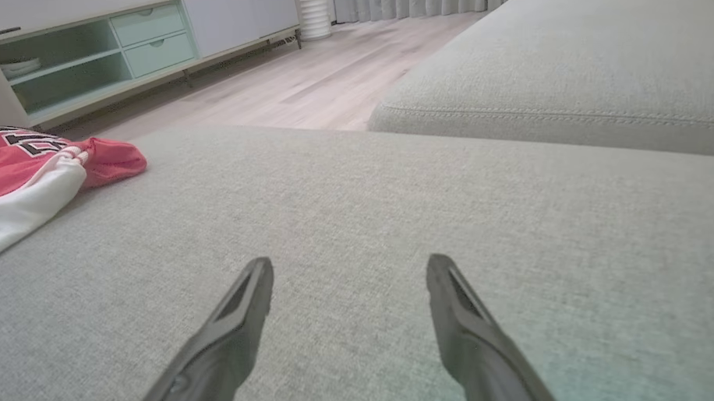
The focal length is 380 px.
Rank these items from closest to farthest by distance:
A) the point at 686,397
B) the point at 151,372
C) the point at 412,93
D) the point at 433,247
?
the point at 686,397
the point at 151,372
the point at 433,247
the point at 412,93

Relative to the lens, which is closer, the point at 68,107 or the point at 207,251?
the point at 207,251

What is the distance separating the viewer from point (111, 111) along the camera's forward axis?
7.329 ft

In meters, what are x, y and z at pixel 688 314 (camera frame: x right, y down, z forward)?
(0.104, 0.036, 0.118)

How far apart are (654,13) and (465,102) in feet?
1.17

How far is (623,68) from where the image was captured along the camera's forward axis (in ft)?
1.38

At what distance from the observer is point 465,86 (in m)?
0.48

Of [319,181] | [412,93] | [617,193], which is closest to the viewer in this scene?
[617,193]

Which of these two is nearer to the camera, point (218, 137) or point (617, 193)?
point (617, 193)

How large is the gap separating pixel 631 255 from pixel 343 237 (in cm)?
11.6

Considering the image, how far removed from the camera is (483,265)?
0.15 metres

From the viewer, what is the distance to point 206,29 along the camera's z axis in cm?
233.1

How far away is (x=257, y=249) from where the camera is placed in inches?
7.24

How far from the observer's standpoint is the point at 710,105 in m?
0.36

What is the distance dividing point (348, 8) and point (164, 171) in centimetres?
406.6

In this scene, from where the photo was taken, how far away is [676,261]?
139 millimetres

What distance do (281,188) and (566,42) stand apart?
45.1 cm

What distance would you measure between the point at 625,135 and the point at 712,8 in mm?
407

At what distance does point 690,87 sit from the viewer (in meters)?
0.38

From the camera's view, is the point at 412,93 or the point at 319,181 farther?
the point at 412,93

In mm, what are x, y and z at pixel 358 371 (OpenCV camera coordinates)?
(1, 54, 117)

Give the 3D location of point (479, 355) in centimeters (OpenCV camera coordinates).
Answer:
(2.4, 3.0, 7.3)

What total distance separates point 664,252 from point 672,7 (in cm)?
66.9
